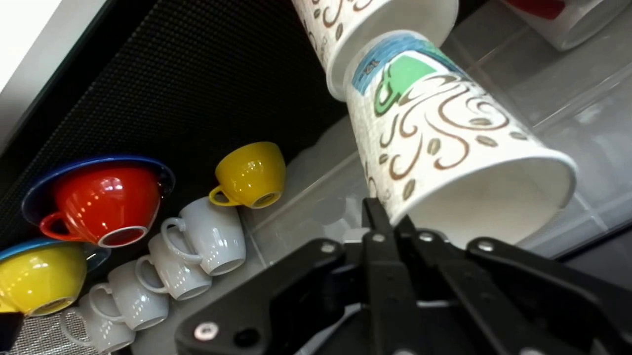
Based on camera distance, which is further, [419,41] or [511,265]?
[419,41]

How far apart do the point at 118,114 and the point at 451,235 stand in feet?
0.920

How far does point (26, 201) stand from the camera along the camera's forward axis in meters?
0.315

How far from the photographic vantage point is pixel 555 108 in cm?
39.8

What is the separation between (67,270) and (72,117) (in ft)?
0.733

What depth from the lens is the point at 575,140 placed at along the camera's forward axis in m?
0.388

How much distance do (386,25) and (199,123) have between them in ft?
0.779

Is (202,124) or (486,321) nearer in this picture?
(486,321)

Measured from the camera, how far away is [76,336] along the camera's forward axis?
61.0 cm

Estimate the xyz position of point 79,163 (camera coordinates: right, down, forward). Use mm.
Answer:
(-204, -14, 309)

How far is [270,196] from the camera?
472mm

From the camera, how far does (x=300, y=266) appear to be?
110 mm

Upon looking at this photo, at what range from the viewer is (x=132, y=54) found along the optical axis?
0.264 meters

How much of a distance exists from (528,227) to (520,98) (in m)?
0.299

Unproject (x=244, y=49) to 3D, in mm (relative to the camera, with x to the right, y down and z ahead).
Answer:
(-64, -112, 311)

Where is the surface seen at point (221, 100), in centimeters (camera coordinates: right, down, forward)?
(-9.4, -7.8, 35.5)

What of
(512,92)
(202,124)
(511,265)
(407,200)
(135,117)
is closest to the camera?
(511,265)

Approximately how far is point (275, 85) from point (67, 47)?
180mm

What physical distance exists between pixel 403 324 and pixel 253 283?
0.146ft

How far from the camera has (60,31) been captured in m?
0.251

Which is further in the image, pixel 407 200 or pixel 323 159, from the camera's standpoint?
pixel 323 159

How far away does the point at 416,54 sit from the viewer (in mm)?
183

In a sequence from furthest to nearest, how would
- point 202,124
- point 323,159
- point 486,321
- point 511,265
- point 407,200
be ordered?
point 323,159, point 202,124, point 407,200, point 511,265, point 486,321
